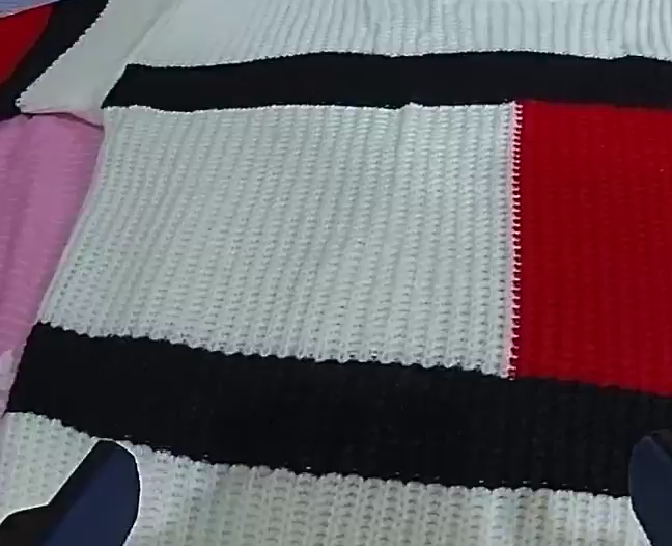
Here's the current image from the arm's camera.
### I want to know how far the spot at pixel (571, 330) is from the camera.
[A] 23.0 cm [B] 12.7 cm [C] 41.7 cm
A

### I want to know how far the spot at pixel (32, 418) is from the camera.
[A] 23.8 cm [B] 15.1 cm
A

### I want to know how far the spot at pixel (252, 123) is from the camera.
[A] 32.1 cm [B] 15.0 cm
A

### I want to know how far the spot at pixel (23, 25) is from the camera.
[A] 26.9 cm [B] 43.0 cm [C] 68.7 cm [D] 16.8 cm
B

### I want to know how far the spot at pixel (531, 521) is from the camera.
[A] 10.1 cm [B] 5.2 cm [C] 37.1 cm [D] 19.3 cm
D

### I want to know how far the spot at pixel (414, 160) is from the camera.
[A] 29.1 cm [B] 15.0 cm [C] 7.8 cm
A

